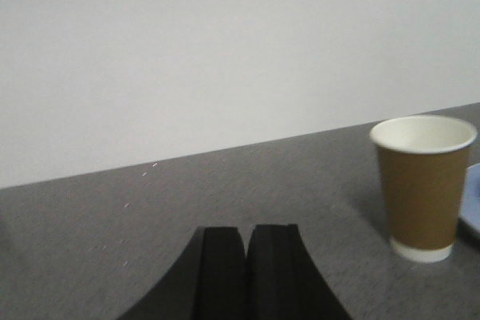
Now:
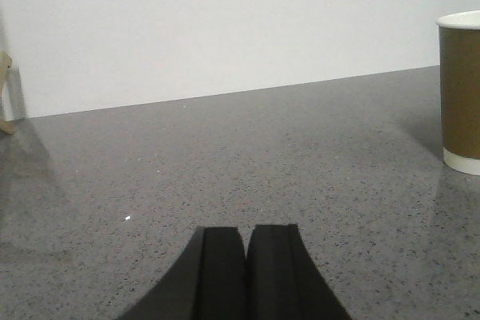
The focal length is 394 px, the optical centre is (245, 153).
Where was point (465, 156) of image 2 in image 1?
[409, 245]
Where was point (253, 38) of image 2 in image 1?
[208, 104]
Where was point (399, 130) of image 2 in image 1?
[350, 205]
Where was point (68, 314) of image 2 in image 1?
out of view
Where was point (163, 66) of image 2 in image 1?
[120, 133]
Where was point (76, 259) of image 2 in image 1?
out of view
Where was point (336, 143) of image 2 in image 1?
hidden
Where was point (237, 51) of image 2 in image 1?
[193, 116]
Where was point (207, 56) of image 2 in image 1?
[164, 121]
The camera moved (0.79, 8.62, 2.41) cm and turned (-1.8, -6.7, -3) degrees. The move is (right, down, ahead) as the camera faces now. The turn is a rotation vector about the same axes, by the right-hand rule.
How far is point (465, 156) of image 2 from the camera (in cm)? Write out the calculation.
Same point in image 1: (409, 245)
Lens distortion: small
With the camera's turn undone = (409, 245) rotated by (1.8, 6.7, 3) degrees = (459, 247)
Shift in y = 247 − 156 = 91 px
Pixels from centre = 247 − 153 = 94 px
Depth = (focal length × move down − pixels from centre × move ahead) ÷ shift = (394 × 8.62 − 94 × 2.41) ÷ 91 = (3396.28 − 226.54) ÷ 91 = 3169.74 ÷ 91 = 34.8 cm
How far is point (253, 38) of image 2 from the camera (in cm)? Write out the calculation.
Same point in image 1: (208, 104)
Lens distortion: small
With the camera's turn undone = (208, 104) rotated by (1.8, 6.7, 3) degrees = (257, 91)
Shift in y = 91 − 38 = 53 px
Pixels from centre = 91 − 153 = -62 px
Depth = (focal length × move down − pixels from centre × move ahead) ÷ shift = (394 × 8.62 − (-62) × 2.41) ÷ 53 = (3396.28 − (-149.42)) ÷ 53 = 3545.7 ÷ 53 = 66.9 cm
